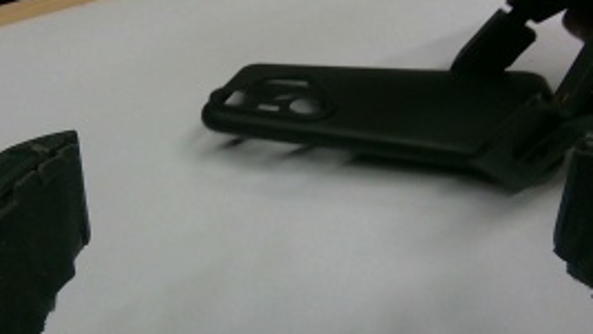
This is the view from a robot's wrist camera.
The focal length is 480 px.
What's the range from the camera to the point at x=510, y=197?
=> Around 8.6 inches.
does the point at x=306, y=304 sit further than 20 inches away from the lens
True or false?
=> False.
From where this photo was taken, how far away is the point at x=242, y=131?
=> Around 9.4 inches.
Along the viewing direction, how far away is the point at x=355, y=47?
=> Around 12.4 inches.
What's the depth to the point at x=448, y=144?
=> Around 8.4 inches.
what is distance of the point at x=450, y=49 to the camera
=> Around 12.2 inches.
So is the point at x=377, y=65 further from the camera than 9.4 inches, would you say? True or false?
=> True.
